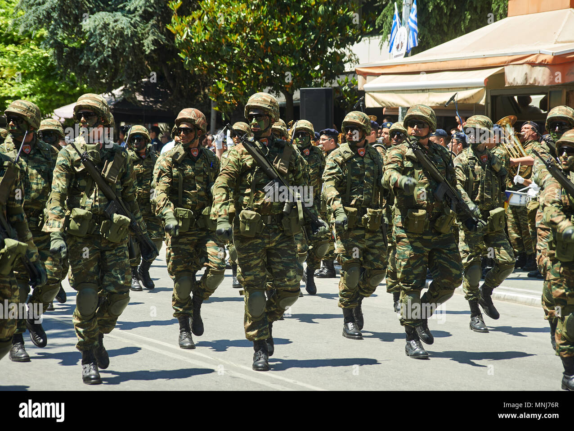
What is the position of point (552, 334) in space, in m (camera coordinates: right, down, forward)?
(2.70, 1.21, 6.85)

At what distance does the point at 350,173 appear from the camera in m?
7.18

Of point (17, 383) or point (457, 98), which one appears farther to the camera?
point (457, 98)

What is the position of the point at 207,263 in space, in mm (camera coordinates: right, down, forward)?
(-809, 491, 6877)

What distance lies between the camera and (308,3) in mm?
17967

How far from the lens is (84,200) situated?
18.6ft

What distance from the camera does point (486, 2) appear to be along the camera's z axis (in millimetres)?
18688

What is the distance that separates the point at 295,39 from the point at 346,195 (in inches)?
462

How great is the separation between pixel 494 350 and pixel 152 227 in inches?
211

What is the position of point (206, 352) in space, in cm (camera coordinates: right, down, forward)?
(-79, 134, 660)

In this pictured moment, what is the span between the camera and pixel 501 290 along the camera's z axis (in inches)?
388

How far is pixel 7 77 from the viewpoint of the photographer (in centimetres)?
2717

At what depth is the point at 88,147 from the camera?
5700 millimetres

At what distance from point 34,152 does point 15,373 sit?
7.51 feet

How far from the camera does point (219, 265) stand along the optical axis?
6.79 m

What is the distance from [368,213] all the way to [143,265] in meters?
4.26

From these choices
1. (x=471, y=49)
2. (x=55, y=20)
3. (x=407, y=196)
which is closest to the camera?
(x=407, y=196)

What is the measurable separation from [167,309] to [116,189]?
10.2 feet

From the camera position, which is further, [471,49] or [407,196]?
[471,49]

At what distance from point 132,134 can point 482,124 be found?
5.17 metres

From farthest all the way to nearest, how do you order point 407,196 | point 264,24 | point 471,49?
point 264,24, point 471,49, point 407,196

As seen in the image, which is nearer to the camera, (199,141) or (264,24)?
(199,141)

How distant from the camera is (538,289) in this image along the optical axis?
390 inches
